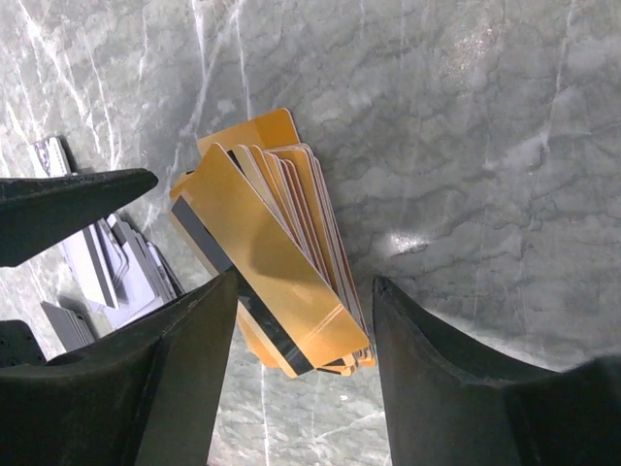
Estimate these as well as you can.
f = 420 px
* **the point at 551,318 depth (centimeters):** 11.9
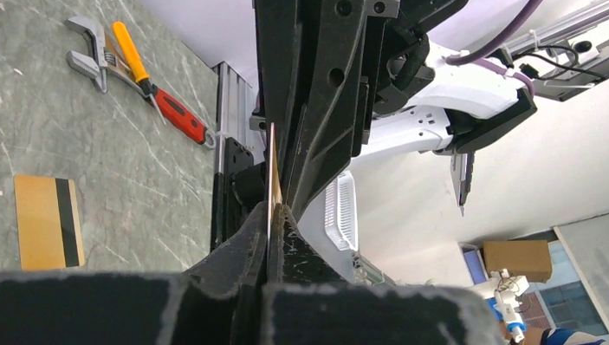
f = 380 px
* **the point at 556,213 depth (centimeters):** 220.4
